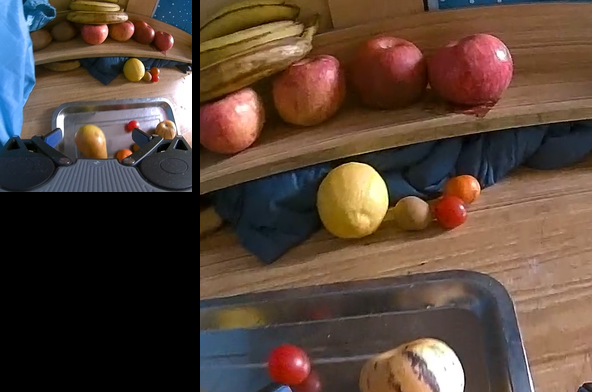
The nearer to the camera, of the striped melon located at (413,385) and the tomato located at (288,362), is the striped melon.
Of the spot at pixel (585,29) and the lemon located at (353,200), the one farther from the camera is the spot at pixel (585,29).
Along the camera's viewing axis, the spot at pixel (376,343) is 26.4 centimetres out.
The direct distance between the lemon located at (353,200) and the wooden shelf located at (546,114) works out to 17.3 centimetres.
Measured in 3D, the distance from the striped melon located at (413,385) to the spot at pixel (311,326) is 11.8 centimetres.
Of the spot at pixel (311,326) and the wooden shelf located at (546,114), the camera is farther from the wooden shelf located at (546,114).
